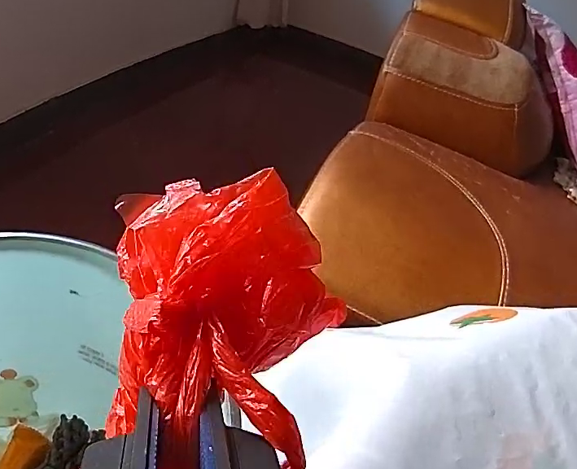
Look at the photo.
Could you estimate how far pixel x=134, y=402 is from the camera, in metres?
0.106

How far does the camera sit from the bright red plastic bag at x=218, y=276, in metres? (Use "none" if it's out of view.)
0.116

Say whether pixel x=389, y=348 is located less than 0.1 m from the camera that shot this. Write 1 for yes and 0 for no.
0

Find the depth of the orange leather sofa at x=462, y=195. Use metres. (Use "none" if it's out of view.)
0.904

From where this photo was taken, how far away is the white cloth at x=503, y=431, in metres? (Use "none" if it's out of view.)
0.224

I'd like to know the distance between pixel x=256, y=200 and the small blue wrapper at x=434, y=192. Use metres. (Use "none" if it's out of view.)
none

